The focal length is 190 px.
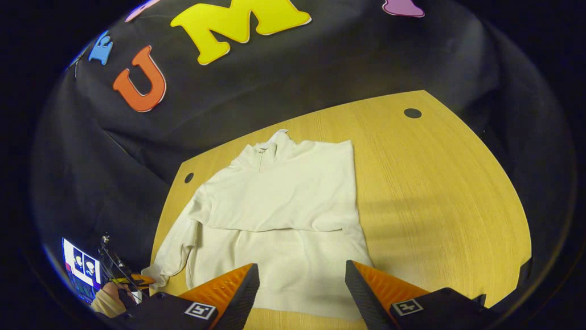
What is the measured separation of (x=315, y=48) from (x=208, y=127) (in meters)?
0.53

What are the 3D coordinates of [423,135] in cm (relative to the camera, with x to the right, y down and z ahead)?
(34.5, -10.0, 39.2)

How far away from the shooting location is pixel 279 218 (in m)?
0.37

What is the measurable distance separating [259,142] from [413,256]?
0.61m

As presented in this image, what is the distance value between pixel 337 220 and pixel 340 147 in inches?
8.71

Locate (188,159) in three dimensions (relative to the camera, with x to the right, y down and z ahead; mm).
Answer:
(-548, -43, 853)

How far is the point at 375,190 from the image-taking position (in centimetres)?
35.1

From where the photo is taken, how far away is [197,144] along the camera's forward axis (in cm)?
76.3

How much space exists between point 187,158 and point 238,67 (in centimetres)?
59.2

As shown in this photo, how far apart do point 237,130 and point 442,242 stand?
2.527 feet

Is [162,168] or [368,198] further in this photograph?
[162,168]

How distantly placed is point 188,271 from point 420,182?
630 mm

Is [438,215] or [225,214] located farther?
[225,214]

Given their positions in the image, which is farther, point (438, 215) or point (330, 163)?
point (330, 163)

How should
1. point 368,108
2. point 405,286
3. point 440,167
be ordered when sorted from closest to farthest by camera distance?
point 405,286 < point 440,167 < point 368,108

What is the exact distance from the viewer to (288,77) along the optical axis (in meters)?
0.53

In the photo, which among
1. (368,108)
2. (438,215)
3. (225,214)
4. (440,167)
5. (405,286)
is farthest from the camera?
(368,108)

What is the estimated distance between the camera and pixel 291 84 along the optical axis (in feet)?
1.83

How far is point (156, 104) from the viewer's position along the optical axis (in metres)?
0.56

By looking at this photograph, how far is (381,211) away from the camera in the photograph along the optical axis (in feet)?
1.03

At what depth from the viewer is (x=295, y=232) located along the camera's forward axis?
345 mm

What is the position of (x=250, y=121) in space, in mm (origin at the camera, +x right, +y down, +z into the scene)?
(-166, -196, 683)

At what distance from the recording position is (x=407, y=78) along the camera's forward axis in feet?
1.59
